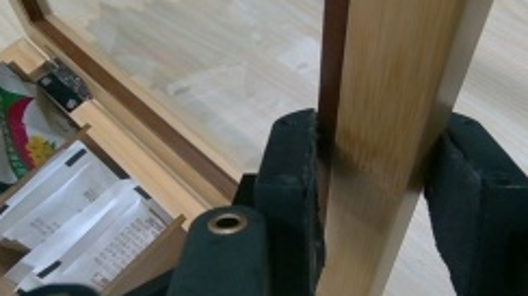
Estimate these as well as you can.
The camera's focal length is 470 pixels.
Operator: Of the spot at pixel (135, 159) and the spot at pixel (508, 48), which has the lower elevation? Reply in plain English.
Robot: It's the spot at pixel (508, 48).
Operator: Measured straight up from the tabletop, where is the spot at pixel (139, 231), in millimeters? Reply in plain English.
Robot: It's 58 millimeters up.
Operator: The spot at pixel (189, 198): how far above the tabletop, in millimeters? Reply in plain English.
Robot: Its height is 75 millimeters.
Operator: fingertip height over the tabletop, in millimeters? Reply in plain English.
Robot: The drop is 149 millimeters.
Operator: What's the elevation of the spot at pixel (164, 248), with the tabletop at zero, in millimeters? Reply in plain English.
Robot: Its height is 69 millimeters.
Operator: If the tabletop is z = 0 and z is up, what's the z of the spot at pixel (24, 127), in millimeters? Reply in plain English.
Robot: Its height is 65 millimeters.
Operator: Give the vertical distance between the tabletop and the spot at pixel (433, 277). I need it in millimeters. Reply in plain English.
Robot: It's 0 millimeters up.
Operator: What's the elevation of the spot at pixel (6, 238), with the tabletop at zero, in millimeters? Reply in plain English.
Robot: It's 62 millimeters up.
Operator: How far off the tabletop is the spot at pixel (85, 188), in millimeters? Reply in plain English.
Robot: It's 59 millimeters up.
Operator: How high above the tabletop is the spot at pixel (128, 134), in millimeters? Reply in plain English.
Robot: It's 75 millimeters up.
